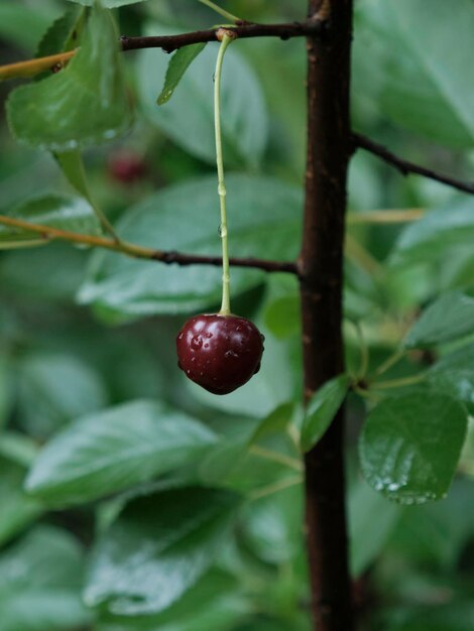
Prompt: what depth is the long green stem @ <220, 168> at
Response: Roughly 295 millimetres.

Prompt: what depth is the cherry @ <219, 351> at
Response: Roughly 306 millimetres.

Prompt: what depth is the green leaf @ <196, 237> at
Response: Roughly 458 millimetres.

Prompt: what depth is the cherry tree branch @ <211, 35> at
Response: Roughly 291 millimetres.

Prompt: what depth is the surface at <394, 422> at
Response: Roughly 344 millimetres.

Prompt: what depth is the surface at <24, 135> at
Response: Roughly 280 millimetres.

